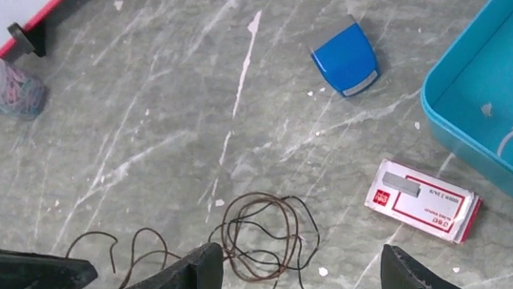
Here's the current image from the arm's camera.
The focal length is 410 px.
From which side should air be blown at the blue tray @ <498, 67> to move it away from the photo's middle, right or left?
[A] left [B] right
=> A
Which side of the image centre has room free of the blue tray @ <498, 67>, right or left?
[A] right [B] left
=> B
